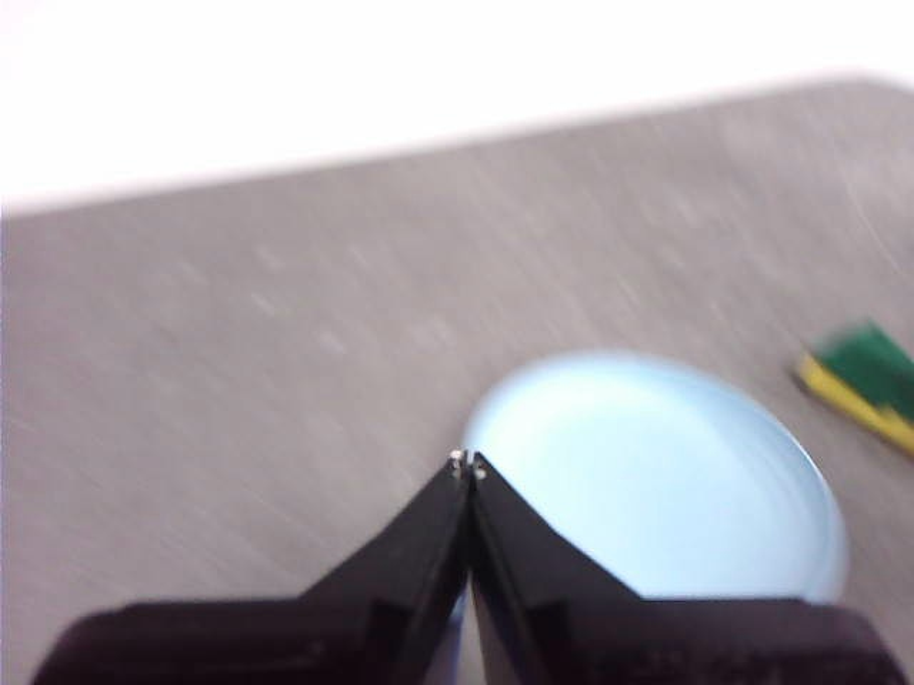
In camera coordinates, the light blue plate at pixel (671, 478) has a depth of 389 millimeters.
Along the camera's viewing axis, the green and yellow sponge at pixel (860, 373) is 438 millimeters out.
